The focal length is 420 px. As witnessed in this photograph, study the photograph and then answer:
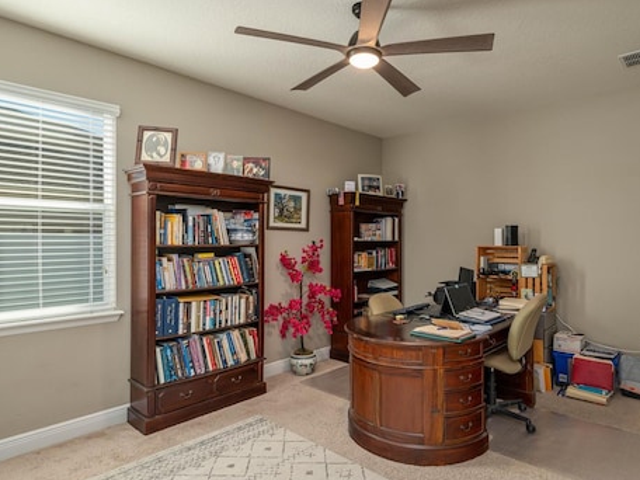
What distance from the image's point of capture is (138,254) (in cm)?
328

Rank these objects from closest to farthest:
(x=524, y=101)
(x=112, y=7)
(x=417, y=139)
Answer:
1. (x=112, y=7)
2. (x=524, y=101)
3. (x=417, y=139)

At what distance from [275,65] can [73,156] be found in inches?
64.6

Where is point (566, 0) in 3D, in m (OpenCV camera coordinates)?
(1.44, -1.39, 2.33)

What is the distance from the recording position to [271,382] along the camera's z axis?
410 cm

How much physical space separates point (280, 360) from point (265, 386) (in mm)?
624

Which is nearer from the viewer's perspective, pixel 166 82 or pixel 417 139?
pixel 166 82

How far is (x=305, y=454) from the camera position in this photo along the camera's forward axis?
8.82 ft

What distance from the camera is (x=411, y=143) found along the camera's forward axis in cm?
531

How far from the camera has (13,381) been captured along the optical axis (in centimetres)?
290

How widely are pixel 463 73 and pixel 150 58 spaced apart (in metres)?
2.52

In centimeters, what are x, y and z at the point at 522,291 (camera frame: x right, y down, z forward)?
(194, 49, 378)

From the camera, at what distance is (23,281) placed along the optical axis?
2.96 metres

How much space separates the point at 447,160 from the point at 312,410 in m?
3.24

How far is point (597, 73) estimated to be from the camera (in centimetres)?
330

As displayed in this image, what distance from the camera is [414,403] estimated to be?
247 centimetres

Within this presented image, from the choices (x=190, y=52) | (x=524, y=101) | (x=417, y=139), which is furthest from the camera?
(x=417, y=139)

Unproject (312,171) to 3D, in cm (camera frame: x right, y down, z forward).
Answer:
(-7, -77, 479)

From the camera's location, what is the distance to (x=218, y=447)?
2.84m

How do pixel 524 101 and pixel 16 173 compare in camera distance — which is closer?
pixel 16 173

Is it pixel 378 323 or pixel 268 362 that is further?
pixel 268 362

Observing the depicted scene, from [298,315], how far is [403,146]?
8.64 ft

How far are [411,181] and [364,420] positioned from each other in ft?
11.0
